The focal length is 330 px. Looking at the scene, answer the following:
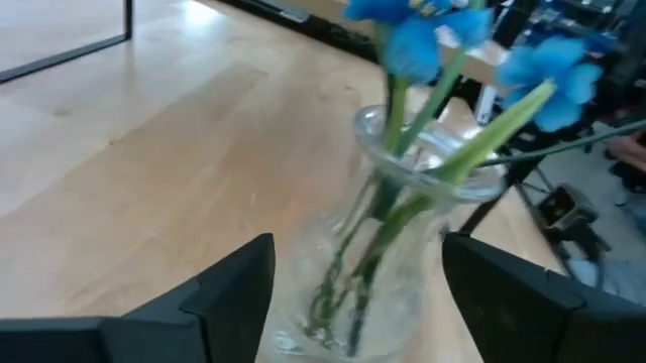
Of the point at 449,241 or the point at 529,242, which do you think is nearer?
the point at 449,241

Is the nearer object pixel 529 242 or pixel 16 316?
pixel 16 316

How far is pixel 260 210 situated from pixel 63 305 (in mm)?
129

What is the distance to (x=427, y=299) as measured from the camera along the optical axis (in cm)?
24.0

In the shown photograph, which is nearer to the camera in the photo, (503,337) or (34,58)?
(503,337)

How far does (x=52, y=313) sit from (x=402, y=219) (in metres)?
0.166

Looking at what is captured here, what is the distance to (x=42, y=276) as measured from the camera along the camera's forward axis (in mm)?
162

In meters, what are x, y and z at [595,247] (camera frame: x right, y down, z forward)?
(0.281, 0.066, 0.337)

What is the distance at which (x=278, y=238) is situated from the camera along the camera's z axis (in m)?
0.236

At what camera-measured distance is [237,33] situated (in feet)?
1.821

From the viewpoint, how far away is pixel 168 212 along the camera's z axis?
219 mm

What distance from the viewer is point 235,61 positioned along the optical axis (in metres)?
0.462

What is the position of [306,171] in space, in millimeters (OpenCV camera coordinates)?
(-18, -12, 313)

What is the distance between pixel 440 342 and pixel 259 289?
17.4 centimetres

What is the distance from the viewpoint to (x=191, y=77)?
0.380 m

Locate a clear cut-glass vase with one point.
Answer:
(384, 293)

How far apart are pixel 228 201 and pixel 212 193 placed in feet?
0.045

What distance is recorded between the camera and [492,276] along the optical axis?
79mm
